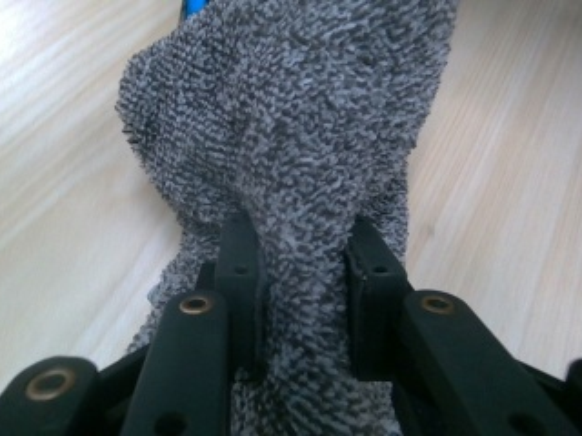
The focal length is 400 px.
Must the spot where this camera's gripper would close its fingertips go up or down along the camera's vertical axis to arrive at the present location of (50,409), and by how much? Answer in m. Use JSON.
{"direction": "down", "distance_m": 0.017}

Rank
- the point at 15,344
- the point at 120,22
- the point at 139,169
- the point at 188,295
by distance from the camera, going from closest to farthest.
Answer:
1. the point at 188,295
2. the point at 15,344
3. the point at 139,169
4. the point at 120,22

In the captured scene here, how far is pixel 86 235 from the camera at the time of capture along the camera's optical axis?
12.5 cm

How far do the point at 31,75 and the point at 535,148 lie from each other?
0.213 m

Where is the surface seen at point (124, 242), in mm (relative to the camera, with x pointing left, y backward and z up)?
(55, -127, -8)

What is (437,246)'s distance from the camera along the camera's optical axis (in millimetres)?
150

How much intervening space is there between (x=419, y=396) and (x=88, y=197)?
0.386ft

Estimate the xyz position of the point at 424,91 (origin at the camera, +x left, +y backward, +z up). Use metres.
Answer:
(-0.029, -0.088, 0.027)

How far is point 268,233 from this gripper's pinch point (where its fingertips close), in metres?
0.033

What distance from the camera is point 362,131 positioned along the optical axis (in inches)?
3.26

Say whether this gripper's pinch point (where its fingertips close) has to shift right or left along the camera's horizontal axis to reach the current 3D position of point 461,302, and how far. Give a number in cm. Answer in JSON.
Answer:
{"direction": "right", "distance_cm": 3.0}

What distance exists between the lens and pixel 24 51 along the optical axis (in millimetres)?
151

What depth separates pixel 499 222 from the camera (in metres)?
0.160

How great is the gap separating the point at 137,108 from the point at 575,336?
162 mm

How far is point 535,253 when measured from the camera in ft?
0.515

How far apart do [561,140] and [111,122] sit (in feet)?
0.632

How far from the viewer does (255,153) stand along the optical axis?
0.083 metres

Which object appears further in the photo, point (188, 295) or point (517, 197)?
point (517, 197)

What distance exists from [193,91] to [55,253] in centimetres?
7.2

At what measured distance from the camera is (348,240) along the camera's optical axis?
0.274 ft

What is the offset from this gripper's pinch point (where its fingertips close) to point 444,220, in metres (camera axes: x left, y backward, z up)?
(-0.058, -0.041, 0.006)

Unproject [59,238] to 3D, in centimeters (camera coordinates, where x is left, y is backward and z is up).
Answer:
(7.6, -12.3, -0.7)

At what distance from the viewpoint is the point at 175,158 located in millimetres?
101

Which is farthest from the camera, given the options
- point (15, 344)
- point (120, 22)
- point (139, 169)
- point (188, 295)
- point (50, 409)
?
point (120, 22)

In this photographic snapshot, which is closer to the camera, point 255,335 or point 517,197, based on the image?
point 255,335

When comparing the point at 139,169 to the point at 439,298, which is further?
the point at 139,169

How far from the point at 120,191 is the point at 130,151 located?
0.017 meters
